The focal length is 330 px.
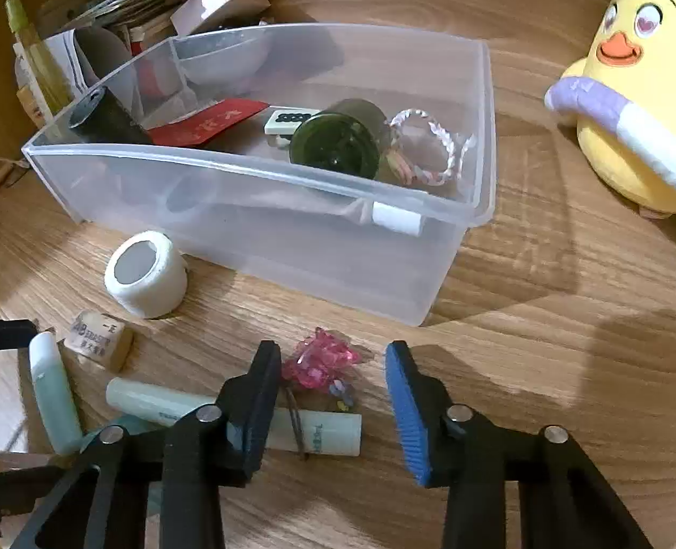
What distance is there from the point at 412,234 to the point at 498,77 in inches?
10.76

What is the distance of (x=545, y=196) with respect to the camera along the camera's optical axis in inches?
6.84

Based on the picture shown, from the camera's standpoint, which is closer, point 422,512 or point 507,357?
point 422,512

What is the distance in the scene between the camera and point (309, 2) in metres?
0.24

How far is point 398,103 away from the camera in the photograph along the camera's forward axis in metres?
0.21

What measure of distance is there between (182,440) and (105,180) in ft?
0.42

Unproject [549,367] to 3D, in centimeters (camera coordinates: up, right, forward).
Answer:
(-4.1, 9.2, 11.8)

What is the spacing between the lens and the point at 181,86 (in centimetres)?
24.0

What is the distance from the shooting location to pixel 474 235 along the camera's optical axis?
16.0 cm

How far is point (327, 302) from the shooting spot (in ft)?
0.47

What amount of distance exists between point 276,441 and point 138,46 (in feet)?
1.16

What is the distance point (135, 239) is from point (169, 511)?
135 millimetres

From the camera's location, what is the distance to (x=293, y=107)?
23.7 cm

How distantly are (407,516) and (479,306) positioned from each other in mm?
93

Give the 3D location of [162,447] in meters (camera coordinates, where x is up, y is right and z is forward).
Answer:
(-0.044, -0.044, 0.067)

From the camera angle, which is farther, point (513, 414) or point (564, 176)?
point (564, 176)

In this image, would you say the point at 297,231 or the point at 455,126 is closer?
the point at 297,231

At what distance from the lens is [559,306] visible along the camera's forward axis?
133 mm

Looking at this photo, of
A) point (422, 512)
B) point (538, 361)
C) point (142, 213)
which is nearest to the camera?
point (422, 512)

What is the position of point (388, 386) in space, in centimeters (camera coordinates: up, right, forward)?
(-4.0, 1.8, 11.2)

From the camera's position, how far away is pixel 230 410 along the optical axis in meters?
0.08

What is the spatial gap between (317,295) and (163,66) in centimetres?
24.3

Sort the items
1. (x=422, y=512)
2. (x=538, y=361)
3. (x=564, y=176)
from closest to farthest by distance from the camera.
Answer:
(x=422, y=512) < (x=538, y=361) < (x=564, y=176)
